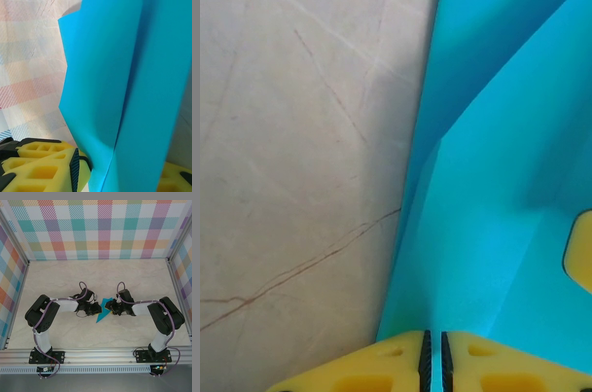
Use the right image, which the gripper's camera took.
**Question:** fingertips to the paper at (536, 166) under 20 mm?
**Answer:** No.

